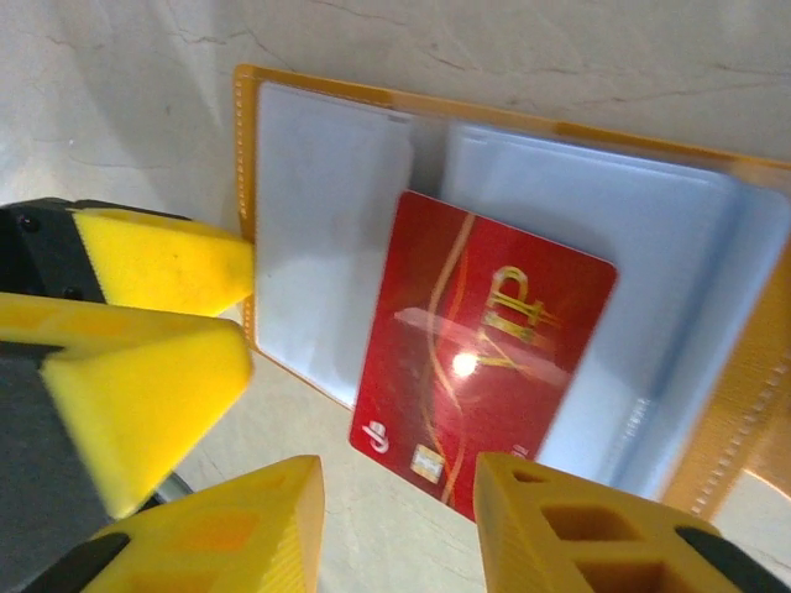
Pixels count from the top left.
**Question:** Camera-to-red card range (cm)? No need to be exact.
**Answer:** 12

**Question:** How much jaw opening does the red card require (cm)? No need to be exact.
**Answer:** 5

